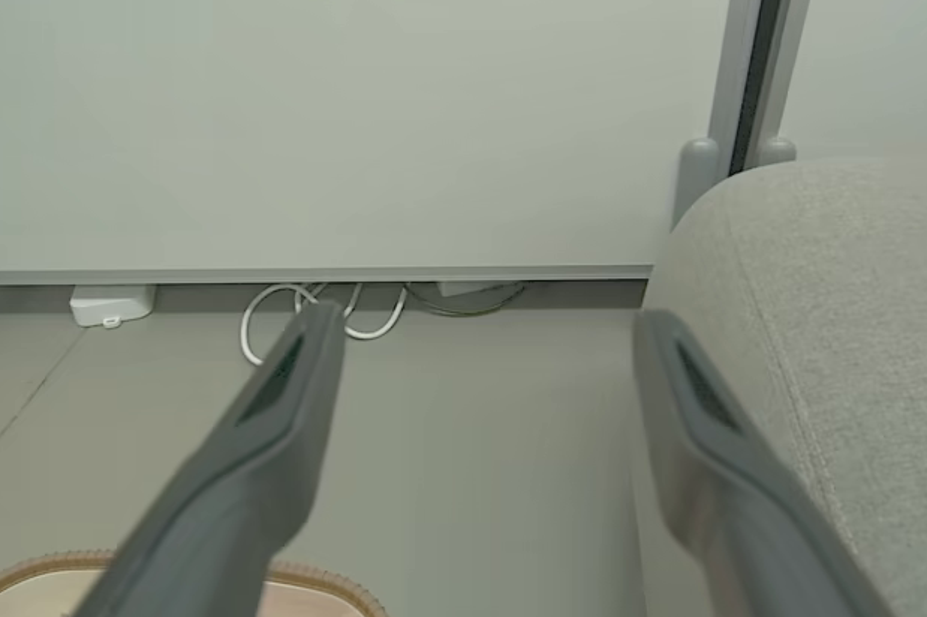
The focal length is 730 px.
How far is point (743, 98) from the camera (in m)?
0.758
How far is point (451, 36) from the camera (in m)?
0.709
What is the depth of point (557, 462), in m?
0.732
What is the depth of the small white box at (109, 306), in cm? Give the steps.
True size ≈ 9.7 cm
Opposite edges: (71, 306), (152, 306)
Size in pixels = 152 - 71 = 81 px
Depth = focal length * true size / size in pixels = 730 * 9.7 / 81 = 87.4 cm
